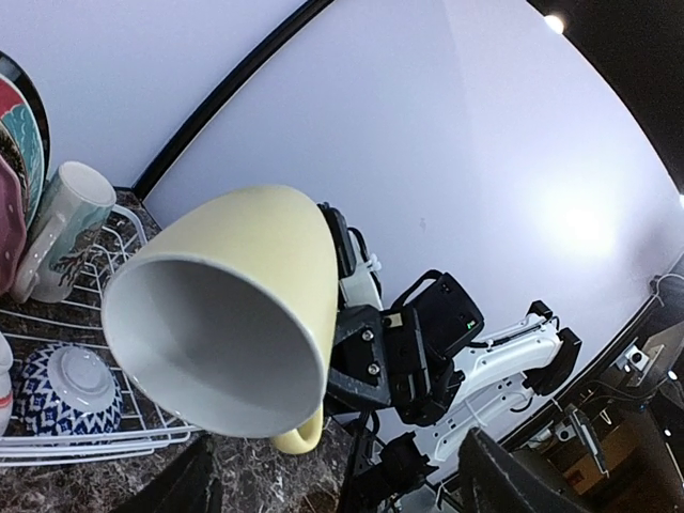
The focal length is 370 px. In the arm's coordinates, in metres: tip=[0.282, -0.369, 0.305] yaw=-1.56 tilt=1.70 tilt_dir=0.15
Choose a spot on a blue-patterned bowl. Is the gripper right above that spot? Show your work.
Blue-patterned bowl: at (67, 392)
Going straight down, the gripper lands: below the picture
Offset right in the picture ~ -0.097 m
Offset up in the picture ~ 0.121 m
Picture right, in the arm's axes = (cos(yaw), sin(yaw)) = (cos(-1.56), sin(-1.56)) = (0.011, -1.000)
Picture up, in the arm's axes = (-sin(yaw), cos(yaw)) = (1.000, 0.011)
Move = offset right * picture right + offset up * picture up = -0.097 * (0.011, -1.000) + 0.121 * (1.000, 0.011) = (0.120, 0.098) m
New position = tip + move = (0.282, -0.369) + (0.120, 0.098) = (0.402, -0.271) m
Distance to move = sqrt(0.120**2 + 0.098**2) = 0.155 m
Lined up (within 0.02 m)? 0.155 >= 0.02, so no
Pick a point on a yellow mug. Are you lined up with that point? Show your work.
Yellow mug: at (219, 314)
Going straight down, the gripper lands: below the picture
Offset right in the picture ~ -0.048 m
Offset up in the picture ~ 0.051 m
Picture right, in the arm's axes = (cos(yaw), sin(yaw)) = (cos(-1.56), sin(-1.56)) = (0.011, -1.000)
Picture up, in the arm's axes = (-sin(yaw), cos(yaw)) = (1.000, 0.011)
Move = offset right * picture right + offset up * picture up = -0.048 * (0.011, -1.000) + 0.051 * (1.000, 0.011) = (0.050, 0.049) m
New position = tip + move = (0.282, -0.369) + (0.050, 0.049) = (0.332, -0.320) m
Distance to move = sqrt(0.050**2 + 0.049**2) = 0.070 m
Lined up (within 0.02 m)? 0.070 >= 0.02, so no
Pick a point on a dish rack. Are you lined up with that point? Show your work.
Dish rack: at (29, 325)
Going straight down, the gripper lands: below the picture
Offset right in the picture ~ -0.196 m
Offset up in the picture ~ 0.199 m
Picture right, in the arm's axes = (cos(yaw), sin(yaw)) = (cos(-1.56), sin(-1.56)) = (0.011, -1.000)
Picture up, in the arm's axes = (-sin(yaw), cos(yaw)) = (1.000, 0.011)
Move = offset right * picture right + offset up * picture up = -0.196 * (0.011, -1.000) + 0.199 * (1.000, 0.011) = (0.197, 0.198) m
New position = tip + move = (0.282, -0.369) + (0.197, 0.198) = (0.479, -0.171) m
Distance to move = sqrt(0.197**2 + 0.198**2) = 0.279 m
Lined up (within 0.02 m)? 0.279 >= 0.02, so no
